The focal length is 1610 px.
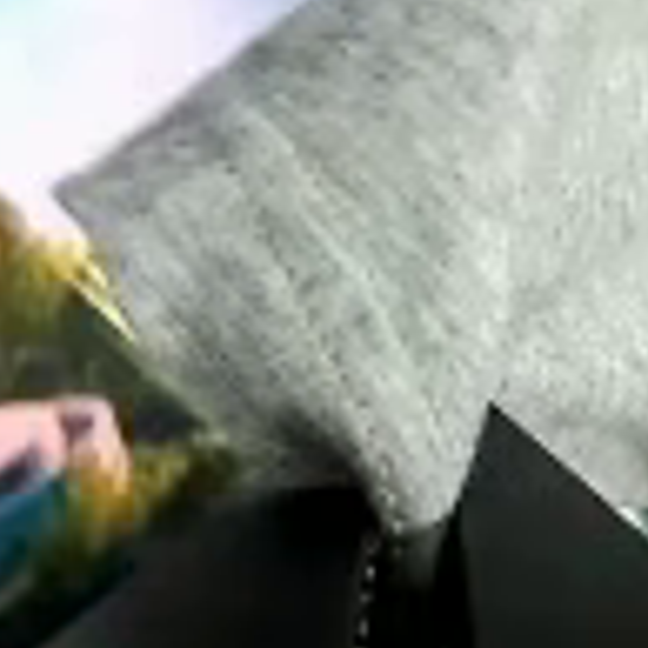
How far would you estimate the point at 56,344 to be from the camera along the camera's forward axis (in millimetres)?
251

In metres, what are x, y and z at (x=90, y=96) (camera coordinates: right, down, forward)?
(-0.034, -0.033, 0.235)

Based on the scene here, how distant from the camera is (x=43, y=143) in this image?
0.775ft

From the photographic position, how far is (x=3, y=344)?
0.25m

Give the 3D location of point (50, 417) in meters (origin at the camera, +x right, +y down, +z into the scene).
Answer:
(-0.043, 0.014, 0.255)

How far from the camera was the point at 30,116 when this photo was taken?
234 millimetres

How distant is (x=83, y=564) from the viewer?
266mm

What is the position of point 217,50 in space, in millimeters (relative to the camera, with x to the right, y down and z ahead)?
(-16, -41, 240)

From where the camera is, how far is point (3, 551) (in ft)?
0.85

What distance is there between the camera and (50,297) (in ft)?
0.81

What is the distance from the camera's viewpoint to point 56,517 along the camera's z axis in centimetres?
26.1

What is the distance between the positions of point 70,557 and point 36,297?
4.6cm

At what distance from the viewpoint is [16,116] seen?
0.766 ft
